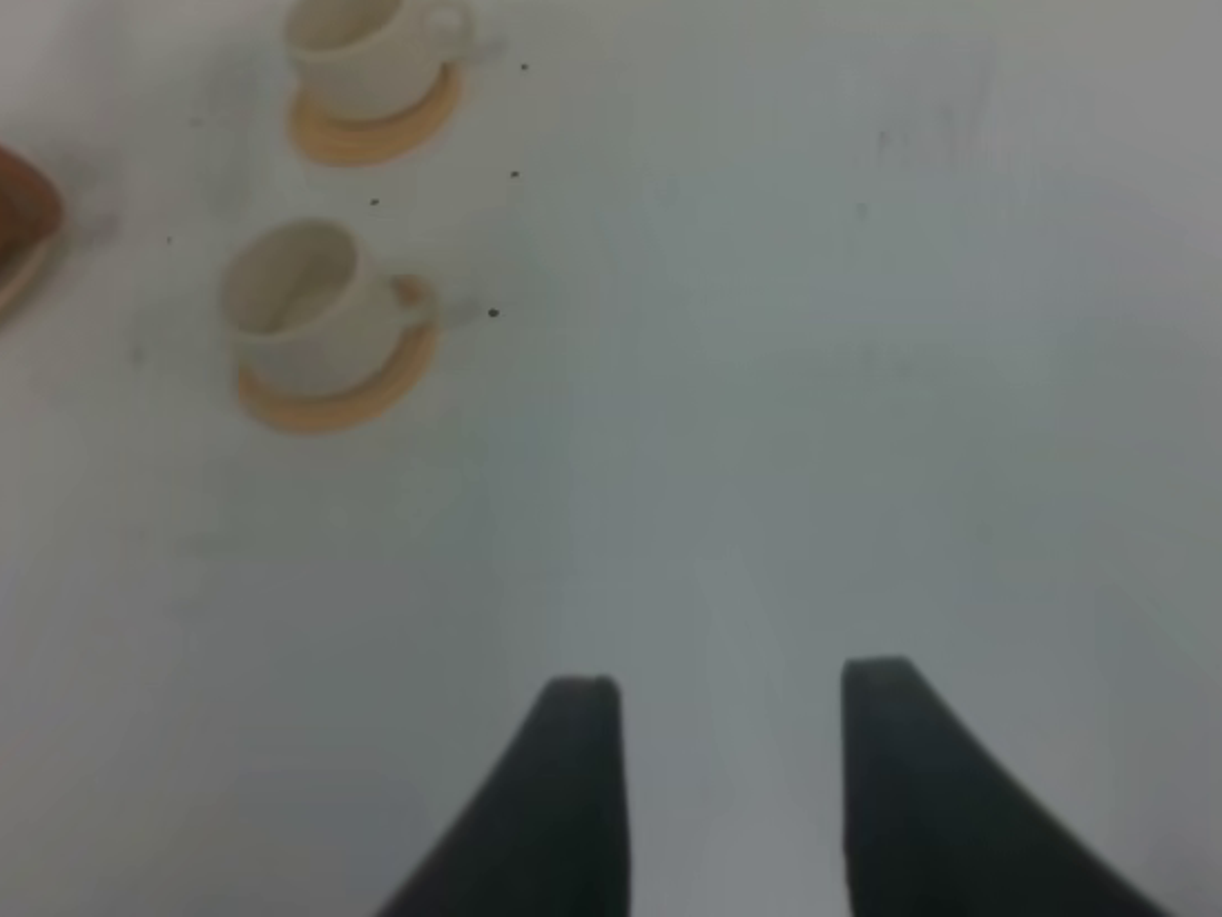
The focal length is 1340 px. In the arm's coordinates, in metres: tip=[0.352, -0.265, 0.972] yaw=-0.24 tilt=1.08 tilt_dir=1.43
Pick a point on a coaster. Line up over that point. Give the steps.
Coaster: pixel (282, 413)
Where the gripper would land: below the image
Gap right in the image ~ -0.168 m
Gap up in the image ~ 0.215 m
Image right, in the arm's axes = (cos(yaw), sin(yaw)) = (cos(-0.24), sin(-0.24)) = (0.971, -0.238)
Image up, in the arm's axes = (-sin(yaw), cos(yaw)) = (0.238, 0.971)
Move = gap right * image right + gap up * image up = -0.168 * (0.971, -0.238) + 0.215 * (0.238, 0.971) = (-0.112, 0.249) m
New position = tip + move = (0.352, -0.265) + (-0.112, 0.249) = (0.240, -0.016) m
Length of the move = sqrt((-0.112)**2 + 0.249**2) = 0.273 m
Lined up before the move (within 0.02 m)? 0.273 >= 0.02, so no
